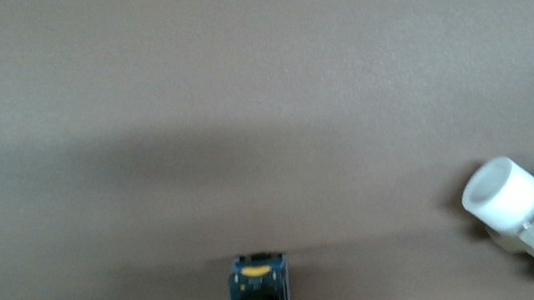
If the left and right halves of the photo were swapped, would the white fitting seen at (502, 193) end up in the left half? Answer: Yes
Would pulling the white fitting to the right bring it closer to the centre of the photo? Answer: No
